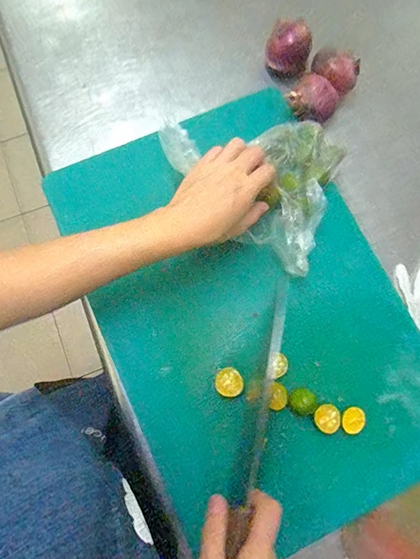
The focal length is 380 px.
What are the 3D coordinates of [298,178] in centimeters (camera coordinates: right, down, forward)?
(9.2, -10.6, 39.7)

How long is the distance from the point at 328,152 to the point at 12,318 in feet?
1.121

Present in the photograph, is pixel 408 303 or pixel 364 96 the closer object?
pixel 408 303

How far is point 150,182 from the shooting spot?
438 millimetres

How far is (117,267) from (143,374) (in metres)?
0.131

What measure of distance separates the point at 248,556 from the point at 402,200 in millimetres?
402

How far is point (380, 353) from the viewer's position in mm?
390

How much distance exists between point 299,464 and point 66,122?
18.17 inches

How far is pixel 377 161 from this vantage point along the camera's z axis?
465mm

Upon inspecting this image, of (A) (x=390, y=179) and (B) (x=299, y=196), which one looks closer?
(B) (x=299, y=196)

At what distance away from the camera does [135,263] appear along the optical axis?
0.310 metres

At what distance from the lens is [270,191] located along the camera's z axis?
0.400 metres

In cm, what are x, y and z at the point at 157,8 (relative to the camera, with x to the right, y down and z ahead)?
(-6.9, -35.8, 50.0)

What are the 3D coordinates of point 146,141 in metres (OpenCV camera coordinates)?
(-0.072, -0.157, 0.428)

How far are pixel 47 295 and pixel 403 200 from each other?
40.8 centimetres

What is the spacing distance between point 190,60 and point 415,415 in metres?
0.485

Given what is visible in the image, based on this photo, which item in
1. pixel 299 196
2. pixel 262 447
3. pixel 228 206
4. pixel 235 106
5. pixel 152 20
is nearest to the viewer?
pixel 228 206

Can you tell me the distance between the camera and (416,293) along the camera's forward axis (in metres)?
0.417

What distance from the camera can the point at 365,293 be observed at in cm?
40.1

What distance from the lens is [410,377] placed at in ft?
1.255

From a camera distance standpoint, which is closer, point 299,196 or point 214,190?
point 214,190

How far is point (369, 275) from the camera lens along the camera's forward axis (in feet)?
1.334

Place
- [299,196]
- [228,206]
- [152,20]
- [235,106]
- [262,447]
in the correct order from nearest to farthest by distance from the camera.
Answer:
[228,206], [262,447], [299,196], [235,106], [152,20]
